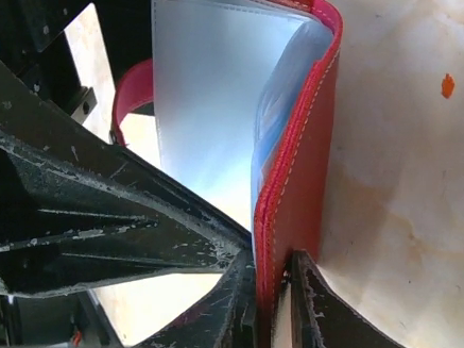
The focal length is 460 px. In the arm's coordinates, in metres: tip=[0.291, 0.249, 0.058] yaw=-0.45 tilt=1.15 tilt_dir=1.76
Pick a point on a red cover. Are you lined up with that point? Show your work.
Red cover: at (289, 204)
Going straight down, the gripper lands at: (369, 247)
Offset right in the image ~ 0.019 m (measured in the arm's xy plane; from this camera angle, the point appears left of the landing spot)
Offset up in the image ~ 0.019 m
Image right, in the arm's axes = (cos(yaw), sin(yaw)) = (cos(-0.45), sin(-0.45)) = (0.900, -0.435)
Image up, in the arm's axes = (-sin(yaw), cos(yaw)) = (0.435, 0.900)
Move = offset right * image right + offset up * image up = 0.019 * (0.900, -0.435) + 0.019 * (0.435, 0.900) = (0.025, 0.009) m
Target = tip + move = (0.291, 0.249) + (0.025, 0.009) = (0.316, 0.258) m
Distance to move = sqrt(0.025**2 + 0.009**2) = 0.027 m
Lined up (within 0.02 m)? 0.027 >= 0.02, so no
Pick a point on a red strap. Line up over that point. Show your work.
Red strap: at (136, 84)
Going straight down, the gripper lands at: (369, 247)
Offset right in the image ~ -0.073 m
Offset up in the image ~ 0.065 m
Image right, in the arm's axes = (cos(yaw), sin(yaw)) = (cos(-0.45), sin(-0.45)) = (0.900, -0.435)
Image up, in the arm's axes = (-sin(yaw), cos(yaw)) = (0.435, 0.900)
Move = offset right * image right + offset up * image up = -0.073 * (0.900, -0.435) + 0.065 * (0.435, 0.900) = (-0.037, 0.090) m
Target = tip + move = (0.291, 0.249) + (-0.037, 0.090) = (0.254, 0.339) m
Distance to move = sqrt((-0.037)**2 + 0.090**2) = 0.097 m
Lined up already (within 0.02 m)? 0.097 >= 0.02, so no
